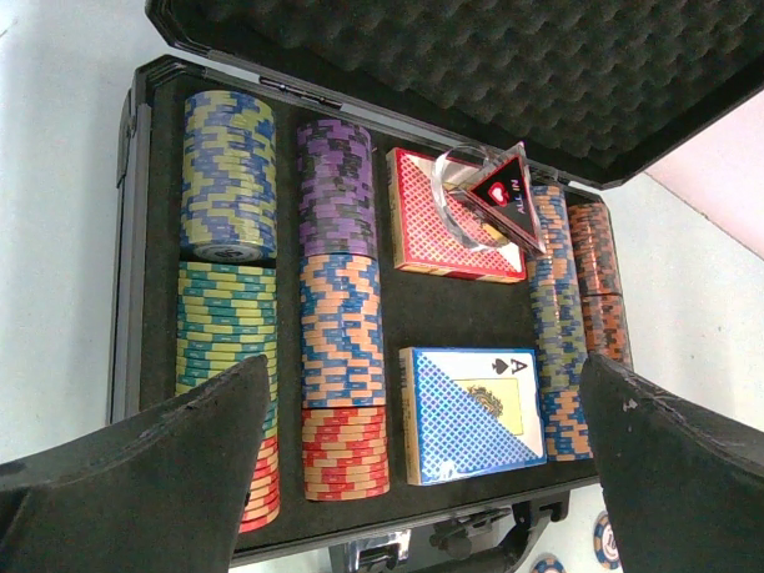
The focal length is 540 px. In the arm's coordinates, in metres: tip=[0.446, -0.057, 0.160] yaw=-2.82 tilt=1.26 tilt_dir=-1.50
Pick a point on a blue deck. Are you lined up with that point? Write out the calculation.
Blue deck: pixel (471, 413)
Where the gripper would land if lowered straight down: (237, 412)
Error right in the picture ≈ 0.100 m
Error up in the picture ≈ -0.001 m
Picture right, in the arm's axes = (cos(yaw), sin(yaw)) = (cos(-2.82), sin(-2.82)) = (-0.949, -0.316)
Picture up, in the arm's axes = (-sin(yaw), cos(yaw)) = (0.316, -0.949)
Move = error right · picture right + error up · picture up = 0.100 · (-0.949, -0.316) + (-0.001) · (0.316, -0.949) = (-0.095, -0.031) m
Target = tip + move = (0.446, -0.057) + (-0.095, -0.031) = (0.351, -0.088) m
Length of the move = √((-0.095)² + (-0.031)²) = 0.100 m
Lined up (within 0.02 m)? 0.100 ≥ 0.02, so no
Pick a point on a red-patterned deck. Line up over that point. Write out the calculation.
Red-patterned deck: pixel (432, 232)
Where the gripper would land if lowered straight down: (237, 412)
Error right in the picture ≈ 0.074 m
Error up in the picture ≈ 0.093 m
Picture right, in the arm's axes = (cos(yaw), sin(yaw)) = (cos(-2.82), sin(-2.82)) = (-0.949, -0.316)
Picture up, in the arm's axes = (-sin(yaw), cos(yaw)) = (0.316, -0.949)
Move = error right · picture right + error up · picture up = 0.074 · (-0.949, -0.316) + 0.093 · (0.316, -0.949) = (-0.041, -0.112) m
Target = tip + move = (0.446, -0.057) + (-0.041, -0.112) = (0.405, -0.169) m
Length of the move = √((-0.041)² + (-0.112)²) = 0.119 m
Lined up before the move (within 0.02 m)? 0.119 ≥ 0.02, so no
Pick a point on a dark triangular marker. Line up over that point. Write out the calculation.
Dark triangular marker: pixel (507, 194)
Where the gripper would land if lowered straight down: (237, 412)
Error right in the picture ≈ 0.116 m
Error up in the picture ≈ 0.123 m
Picture right, in the arm's axes = (cos(yaw), sin(yaw)) = (cos(-2.82), sin(-2.82)) = (-0.949, -0.316)
Picture up, in the arm's axes = (-sin(yaw), cos(yaw)) = (0.316, -0.949)
Move = error right · picture right + error up · picture up = 0.116 · (-0.949, -0.316) + 0.123 · (0.316, -0.949) = (-0.071, -0.153) m
Target = tip + move = (0.446, -0.057) + (-0.071, -0.153) = (0.375, -0.210) m
Length of the move = √((-0.071)² + (-0.153)²) = 0.169 m
Lined up before the move (within 0.02 m)? 0.169 ≥ 0.02, so no
